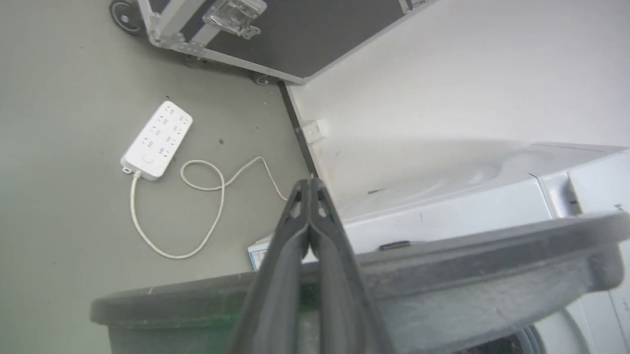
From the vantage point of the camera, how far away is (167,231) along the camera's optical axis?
1.977 feet

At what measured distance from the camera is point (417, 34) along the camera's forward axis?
97.2 cm

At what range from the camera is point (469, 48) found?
0.874 metres

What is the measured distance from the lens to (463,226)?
0.397 m

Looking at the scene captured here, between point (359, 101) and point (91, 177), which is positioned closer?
point (91, 177)

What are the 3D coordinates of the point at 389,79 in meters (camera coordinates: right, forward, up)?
(0.326, 1.044, 0.404)

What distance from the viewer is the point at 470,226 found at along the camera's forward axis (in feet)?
1.284

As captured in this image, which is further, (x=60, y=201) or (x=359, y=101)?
(x=359, y=101)

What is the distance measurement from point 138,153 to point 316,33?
2.046 feet

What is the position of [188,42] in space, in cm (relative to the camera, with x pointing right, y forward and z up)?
(-33.7, 62.7, 34.9)

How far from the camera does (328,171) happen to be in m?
1.216

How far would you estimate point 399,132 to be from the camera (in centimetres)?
102.9

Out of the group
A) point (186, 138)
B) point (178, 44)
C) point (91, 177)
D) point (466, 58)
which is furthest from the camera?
point (466, 58)

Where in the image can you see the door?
[504, 344]

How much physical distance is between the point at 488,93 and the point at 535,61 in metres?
0.168

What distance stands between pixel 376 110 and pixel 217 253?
853mm

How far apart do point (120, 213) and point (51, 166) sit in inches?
6.32

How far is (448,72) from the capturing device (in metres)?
0.920
